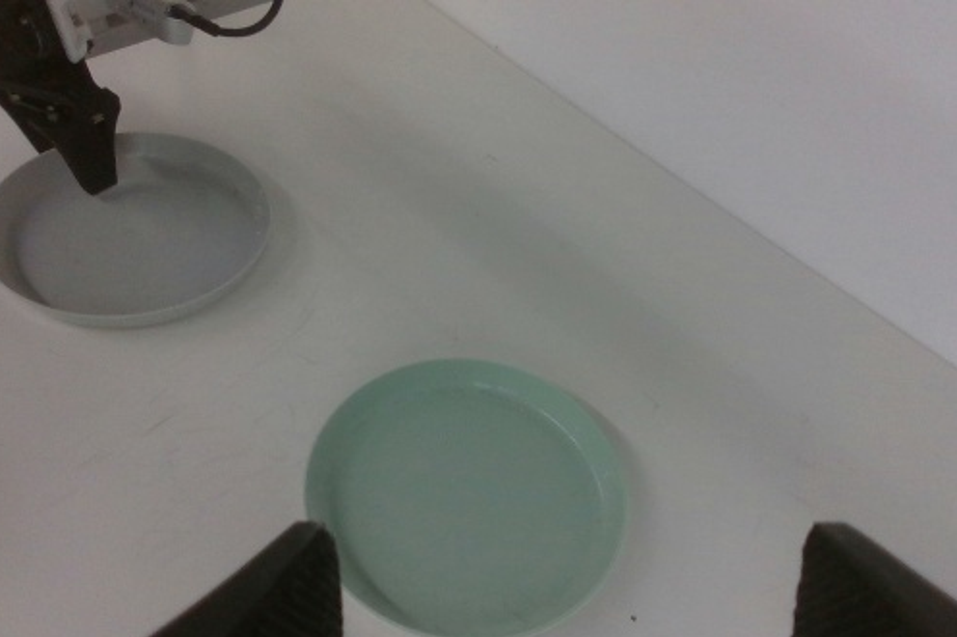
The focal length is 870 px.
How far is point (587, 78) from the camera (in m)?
0.760
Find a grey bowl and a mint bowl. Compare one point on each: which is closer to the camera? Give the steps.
Grey bowl: at (124, 230), depth ~ 62.3 cm
Mint bowl: at (467, 497), depth ~ 52.4 cm
Depths: 52.4 < 62.3
Answer: mint bowl
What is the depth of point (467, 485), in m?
0.528
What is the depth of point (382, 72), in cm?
76.3
